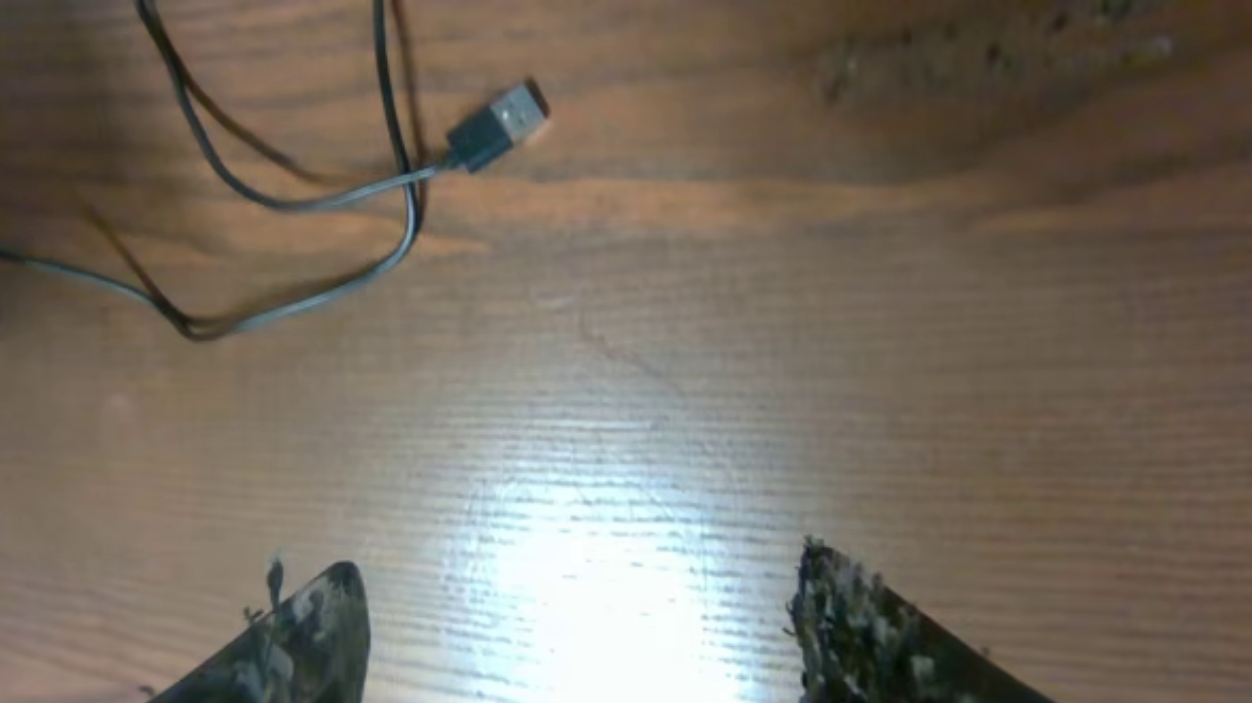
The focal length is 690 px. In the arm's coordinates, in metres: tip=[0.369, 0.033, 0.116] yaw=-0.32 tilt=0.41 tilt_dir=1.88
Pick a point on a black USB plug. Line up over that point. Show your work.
Black USB plug: pixel (488, 135)
Spot straight below the gripper: (665, 451)
Offset right in the image ~ -0.055 m
Offset up in the image ~ 0.097 m
Image right, in the arm's axes = (cos(yaw), sin(yaw)) = (cos(-0.32), sin(-0.32)) = (0.949, -0.315)
Image up, in the arm's axes = (-sin(yaw), cos(yaw)) = (0.315, 0.949)
Move = offset right * image right + offset up * image up = -0.055 * (0.949, -0.315) + 0.097 * (0.315, 0.949) = (-0.022, 0.109) m
Target = tip + move = (0.369, 0.033) + (-0.022, 0.109) = (0.347, 0.142) m
Length of the move = sqrt((-0.022)**2 + 0.109**2) = 0.111 m
Lined up before moving (within 0.02 m)? 0.111 >= 0.02, so no
